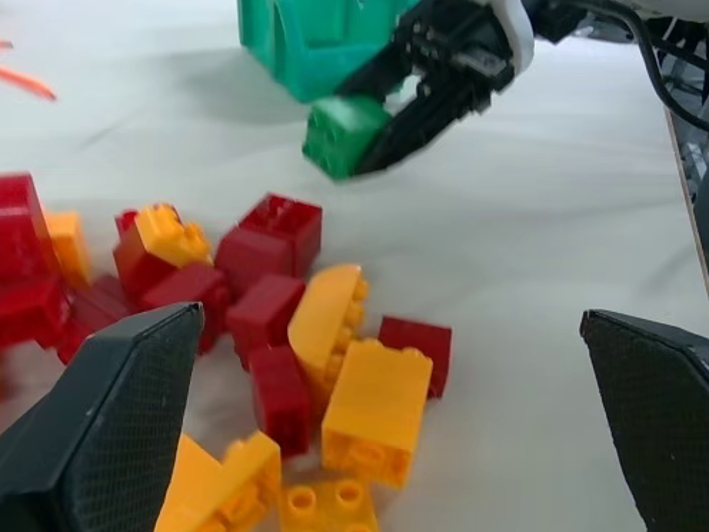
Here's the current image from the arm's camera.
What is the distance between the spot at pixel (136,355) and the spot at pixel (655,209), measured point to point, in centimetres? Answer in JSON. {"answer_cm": 40.1}
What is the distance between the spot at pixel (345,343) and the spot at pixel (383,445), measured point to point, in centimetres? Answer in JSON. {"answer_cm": 5.5}
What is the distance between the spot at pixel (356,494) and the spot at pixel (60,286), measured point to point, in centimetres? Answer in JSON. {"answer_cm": 15.0}
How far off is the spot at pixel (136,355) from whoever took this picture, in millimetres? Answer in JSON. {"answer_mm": 73}
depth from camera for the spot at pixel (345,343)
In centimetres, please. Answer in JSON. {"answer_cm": 22.7}
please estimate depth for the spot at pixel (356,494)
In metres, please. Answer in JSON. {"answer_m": 0.186}
